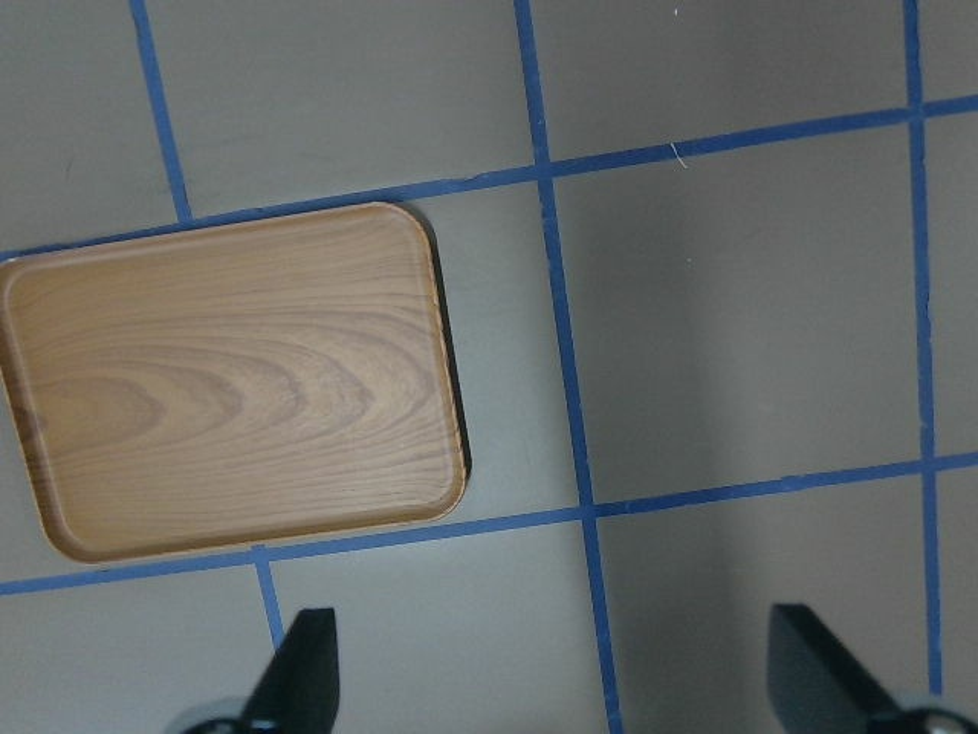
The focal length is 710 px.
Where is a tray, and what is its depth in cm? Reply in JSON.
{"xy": [239, 383], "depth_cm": 49.6}
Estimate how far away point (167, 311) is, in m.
0.487
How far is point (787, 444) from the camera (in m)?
0.499
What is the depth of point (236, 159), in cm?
46.9
